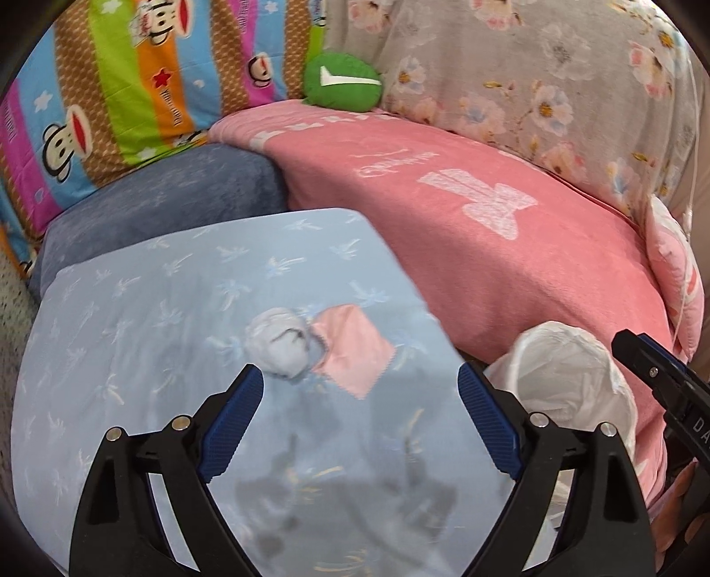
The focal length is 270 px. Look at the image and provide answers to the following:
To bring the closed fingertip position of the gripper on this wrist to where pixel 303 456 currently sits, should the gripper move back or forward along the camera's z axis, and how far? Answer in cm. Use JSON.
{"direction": "forward", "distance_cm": 6.2}

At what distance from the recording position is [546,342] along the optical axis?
31.0 cm

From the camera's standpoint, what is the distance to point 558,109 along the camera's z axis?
56.4 cm

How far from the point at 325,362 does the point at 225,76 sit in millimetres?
991

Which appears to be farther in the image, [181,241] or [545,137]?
[545,137]

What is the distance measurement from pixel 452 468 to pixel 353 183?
478 mm

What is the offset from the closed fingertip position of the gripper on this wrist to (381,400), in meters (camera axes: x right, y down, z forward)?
(0.020, 0.068, 0.108)

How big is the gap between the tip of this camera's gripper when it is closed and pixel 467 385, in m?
0.05

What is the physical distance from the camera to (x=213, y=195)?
565 millimetres

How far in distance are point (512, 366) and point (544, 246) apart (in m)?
0.27

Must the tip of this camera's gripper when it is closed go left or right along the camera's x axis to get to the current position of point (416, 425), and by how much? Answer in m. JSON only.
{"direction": "right", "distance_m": 0.050}

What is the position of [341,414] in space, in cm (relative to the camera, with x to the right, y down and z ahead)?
(-1.7, 11.1, 22.5)

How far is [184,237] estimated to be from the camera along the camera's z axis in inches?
14.71

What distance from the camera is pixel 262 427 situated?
0.21 meters

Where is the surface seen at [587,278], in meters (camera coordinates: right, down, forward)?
(0.393, -0.021, 0.353)

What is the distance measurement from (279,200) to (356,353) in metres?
0.60

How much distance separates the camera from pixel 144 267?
31.8cm

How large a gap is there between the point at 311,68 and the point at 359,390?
1234 mm

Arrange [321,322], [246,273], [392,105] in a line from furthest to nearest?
1. [392,105]
2. [246,273]
3. [321,322]

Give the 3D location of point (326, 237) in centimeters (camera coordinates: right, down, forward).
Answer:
(-5.1, -7.9, 40.3)

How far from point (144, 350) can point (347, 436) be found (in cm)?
24.2

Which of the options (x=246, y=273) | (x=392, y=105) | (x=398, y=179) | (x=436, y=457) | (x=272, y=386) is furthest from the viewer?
(x=392, y=105)

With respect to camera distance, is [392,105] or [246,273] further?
[392,105]

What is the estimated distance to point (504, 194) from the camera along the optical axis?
0.51 metres

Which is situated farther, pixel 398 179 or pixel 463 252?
pixel 398 179

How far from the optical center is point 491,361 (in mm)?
458

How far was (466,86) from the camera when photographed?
736 millimetres
